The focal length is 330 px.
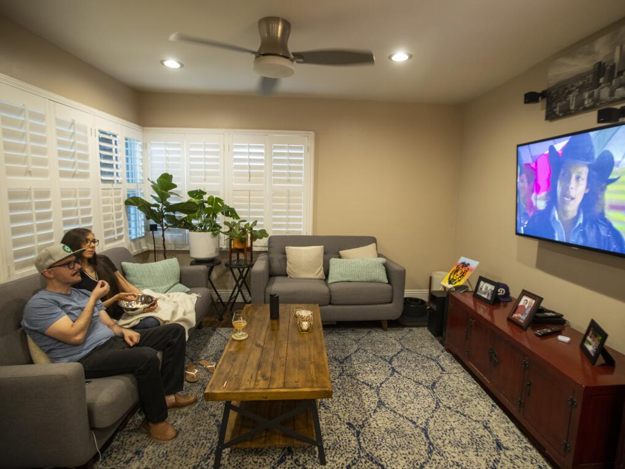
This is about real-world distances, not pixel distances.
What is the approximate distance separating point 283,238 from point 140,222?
173 cm

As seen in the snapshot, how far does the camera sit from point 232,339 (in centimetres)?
227

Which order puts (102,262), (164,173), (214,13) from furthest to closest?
(164,173) → (102,262) → (214,13)

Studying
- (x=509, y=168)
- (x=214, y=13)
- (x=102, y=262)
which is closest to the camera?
(x=214, y=13)

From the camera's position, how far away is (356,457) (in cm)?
185

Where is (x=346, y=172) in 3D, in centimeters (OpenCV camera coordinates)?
(45, -81, 429)

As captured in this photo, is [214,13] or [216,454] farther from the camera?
[214,13]

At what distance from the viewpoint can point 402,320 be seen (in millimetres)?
3736

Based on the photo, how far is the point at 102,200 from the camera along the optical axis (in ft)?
10.9

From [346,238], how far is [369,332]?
1.21 m

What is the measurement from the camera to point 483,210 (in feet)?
12.0

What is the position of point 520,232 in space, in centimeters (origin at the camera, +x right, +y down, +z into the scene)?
(178, -2, 274)

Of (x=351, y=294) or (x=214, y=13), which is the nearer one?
(x=214, y=13)

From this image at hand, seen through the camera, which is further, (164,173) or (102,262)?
(164,173)

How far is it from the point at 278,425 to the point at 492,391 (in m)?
1.55

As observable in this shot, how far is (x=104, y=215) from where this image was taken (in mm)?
3373

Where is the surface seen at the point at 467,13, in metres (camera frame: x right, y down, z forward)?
(0.96, -1.37, 2.00)

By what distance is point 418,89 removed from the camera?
3.60 m

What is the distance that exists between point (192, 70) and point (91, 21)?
102 centimetres

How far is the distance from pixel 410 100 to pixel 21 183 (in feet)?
12.8

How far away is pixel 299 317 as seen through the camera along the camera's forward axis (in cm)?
245

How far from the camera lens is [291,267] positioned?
388 centimetres

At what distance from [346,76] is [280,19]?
4.00 feet
